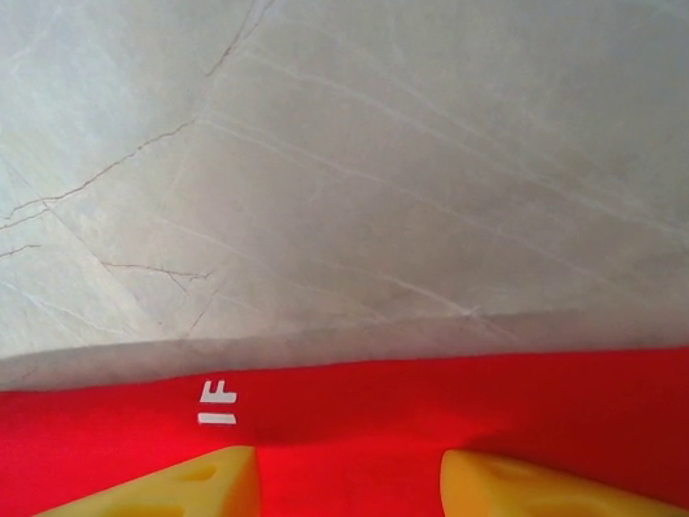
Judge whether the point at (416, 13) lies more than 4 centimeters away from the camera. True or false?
True
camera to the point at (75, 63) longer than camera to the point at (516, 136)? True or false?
True
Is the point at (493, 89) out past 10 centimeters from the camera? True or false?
False
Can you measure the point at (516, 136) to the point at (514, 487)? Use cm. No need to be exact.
5
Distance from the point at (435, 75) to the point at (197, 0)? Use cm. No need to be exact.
4
